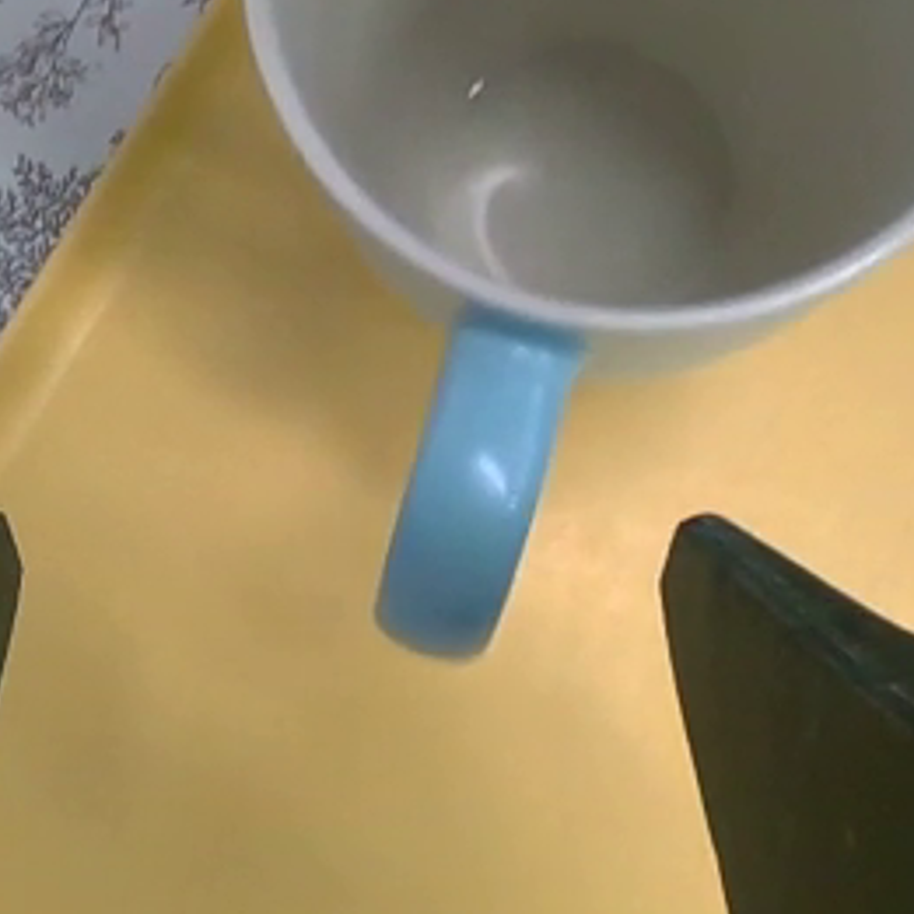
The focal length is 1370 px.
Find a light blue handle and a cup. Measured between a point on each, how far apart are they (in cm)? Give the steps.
Light blue handle: at (506, 383), depth ≈ 13.6 cm
Cup: at (628, 85), depth ≈ 23.1 cm
Difference in the image plane ≈ 5.8 cm
Depth difference = 23.1 - 13.6 = 9.5 cm
Total distance = sqrt(difference in the image plane^2 + depth difference^2) = sqrt(5.8^2 + 9.5^2) = 11.1 cm
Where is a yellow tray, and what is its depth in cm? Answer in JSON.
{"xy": [327, 908], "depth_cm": 23.6}
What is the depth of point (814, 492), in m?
0.243
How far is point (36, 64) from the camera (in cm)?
27.2
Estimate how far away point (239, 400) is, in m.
0.253
